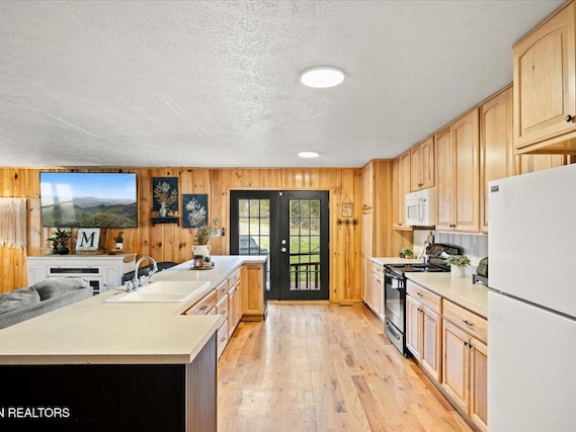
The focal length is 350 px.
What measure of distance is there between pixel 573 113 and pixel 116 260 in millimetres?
5756

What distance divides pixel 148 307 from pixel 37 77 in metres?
1.56

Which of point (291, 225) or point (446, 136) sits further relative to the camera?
point (291, 225)

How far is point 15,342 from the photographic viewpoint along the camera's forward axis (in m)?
1.53

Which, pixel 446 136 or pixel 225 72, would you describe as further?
pixel 446 136

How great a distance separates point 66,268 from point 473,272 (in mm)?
5725

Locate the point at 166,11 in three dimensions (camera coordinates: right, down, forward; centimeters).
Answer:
(-50, -85, 148)

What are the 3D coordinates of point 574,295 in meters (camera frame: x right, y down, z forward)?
(1.01, 0.28, 1.20)

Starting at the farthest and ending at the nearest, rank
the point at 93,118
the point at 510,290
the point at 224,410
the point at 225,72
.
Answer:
the point at 93,118 > the point at 224,410 > the point at 225,72 > the point at 510,290

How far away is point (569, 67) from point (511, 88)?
94 cm

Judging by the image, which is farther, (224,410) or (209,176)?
(209,176)

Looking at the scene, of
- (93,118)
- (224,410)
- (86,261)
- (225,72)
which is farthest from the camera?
(86,261)

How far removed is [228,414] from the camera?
252cm

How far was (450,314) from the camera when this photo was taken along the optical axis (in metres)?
2.52

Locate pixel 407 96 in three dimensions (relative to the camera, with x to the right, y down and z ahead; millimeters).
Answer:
(854, -853, 2478)

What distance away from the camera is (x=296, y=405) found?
8.65ft

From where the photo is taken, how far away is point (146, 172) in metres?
6.08

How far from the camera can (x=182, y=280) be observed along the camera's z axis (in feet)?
10.1

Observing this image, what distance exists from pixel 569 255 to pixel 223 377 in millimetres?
2782

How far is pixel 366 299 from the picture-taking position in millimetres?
5490

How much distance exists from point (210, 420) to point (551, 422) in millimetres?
1526

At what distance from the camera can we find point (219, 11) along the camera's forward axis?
4.83 feet

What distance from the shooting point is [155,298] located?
112 inches
